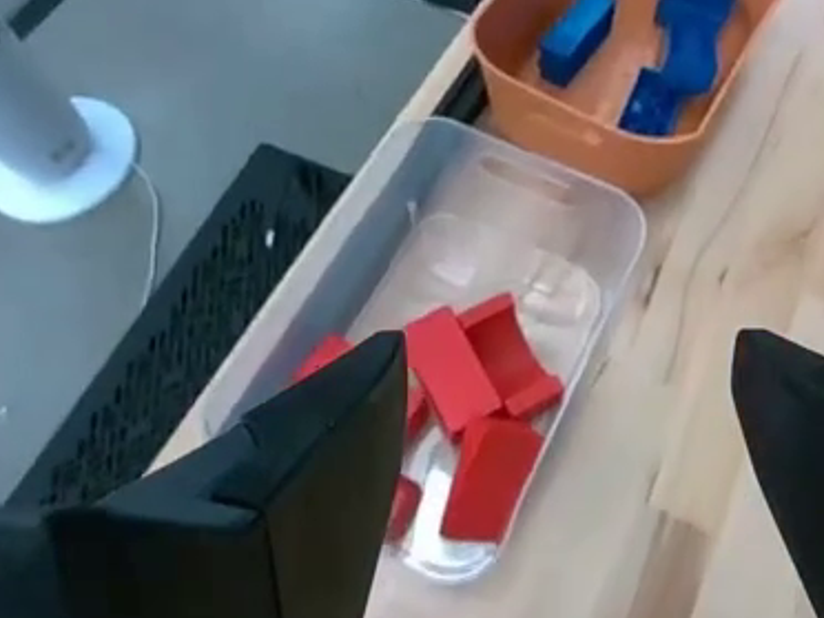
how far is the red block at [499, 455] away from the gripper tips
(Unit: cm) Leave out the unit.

23.7

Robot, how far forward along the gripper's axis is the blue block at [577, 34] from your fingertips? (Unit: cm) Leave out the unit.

38.7

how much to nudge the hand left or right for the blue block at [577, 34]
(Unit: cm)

right 3.6

